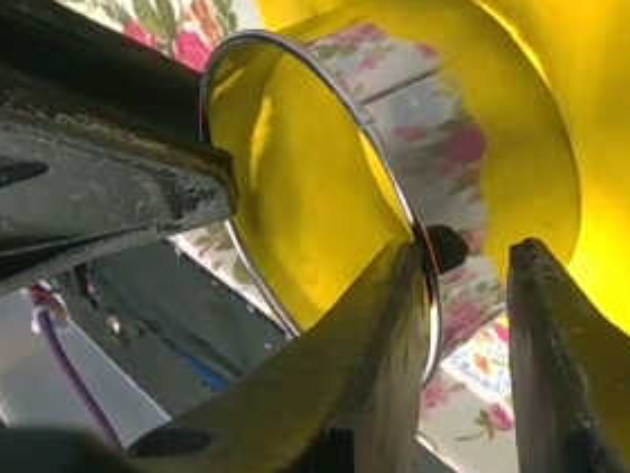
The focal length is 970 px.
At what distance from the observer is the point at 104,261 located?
0.465m

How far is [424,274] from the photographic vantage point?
0.483ft

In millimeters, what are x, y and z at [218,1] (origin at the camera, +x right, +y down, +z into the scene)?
(-25, -62, 258)

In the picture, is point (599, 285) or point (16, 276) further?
point (16, 276)

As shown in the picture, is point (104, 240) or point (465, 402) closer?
point (104, 240)

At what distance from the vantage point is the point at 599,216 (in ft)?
0.524

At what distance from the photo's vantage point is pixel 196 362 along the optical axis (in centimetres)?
41.6

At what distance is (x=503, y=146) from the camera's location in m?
0.157

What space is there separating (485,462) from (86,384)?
0.384m

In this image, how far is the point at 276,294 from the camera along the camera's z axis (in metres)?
0.203

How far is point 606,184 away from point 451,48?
34 mm

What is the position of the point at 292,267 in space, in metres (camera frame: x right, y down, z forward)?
(-0.004, 0.006, 0.201)

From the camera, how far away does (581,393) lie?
3.30 inches

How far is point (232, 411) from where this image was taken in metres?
0.085

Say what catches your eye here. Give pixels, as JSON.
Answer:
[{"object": "shiny metal ring cutter", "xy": [409, 135]}]

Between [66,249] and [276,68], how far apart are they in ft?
0.171

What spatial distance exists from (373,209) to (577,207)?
0.158 ft

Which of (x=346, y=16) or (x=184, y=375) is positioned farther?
(x=184, y=375)
